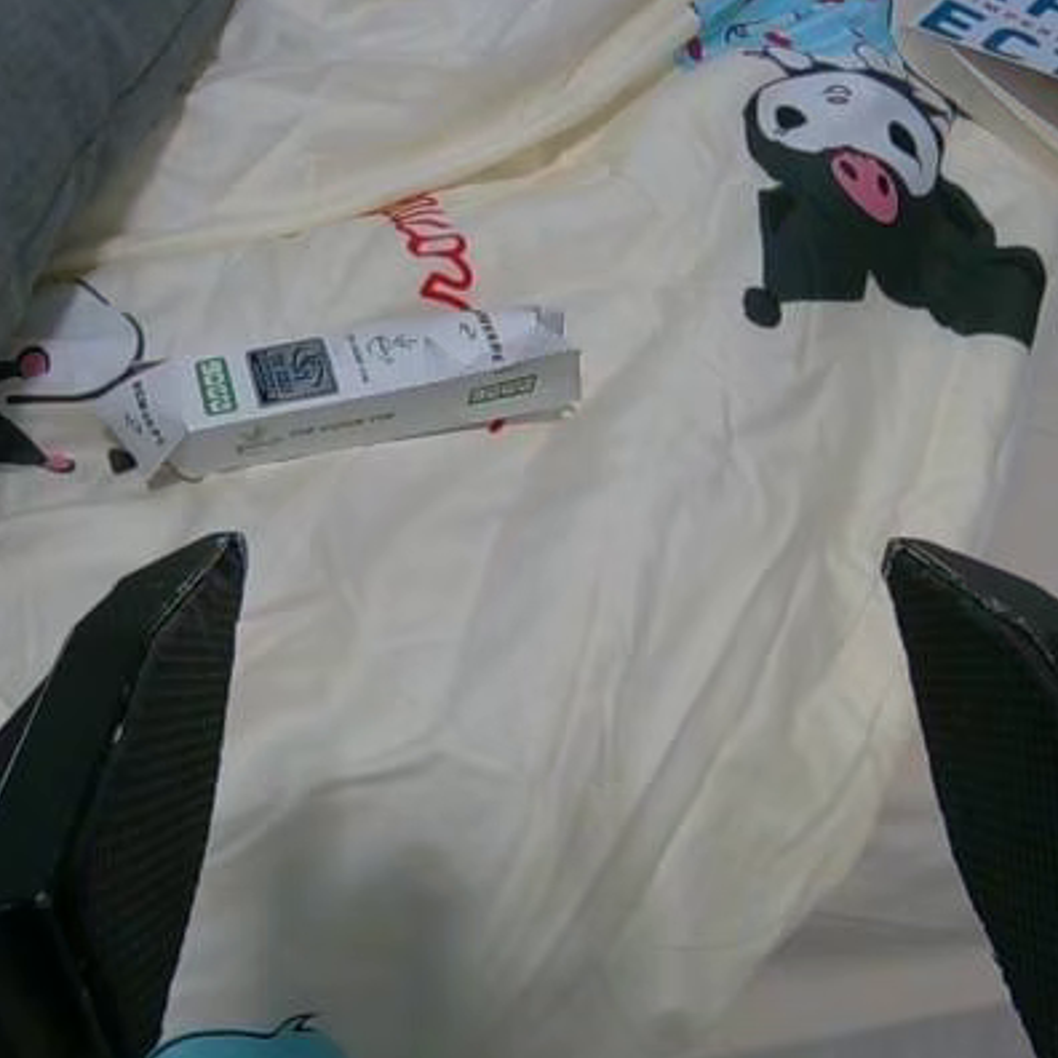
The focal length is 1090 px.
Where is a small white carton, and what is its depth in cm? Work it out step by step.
Position in the image: (412, 375)
Opposite edges: (112, 430), (572, 347)
Size in pixels = √((572 - 112)² + (430 - 347)²) = 467 px
True size ≈ 14.6 cm
Depth = focal length · true size / size in pixels = 1090 · 14.6 / 467 = 34.1 cm
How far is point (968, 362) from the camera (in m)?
0.459
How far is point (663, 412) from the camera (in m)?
0.386
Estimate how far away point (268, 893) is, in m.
0.301
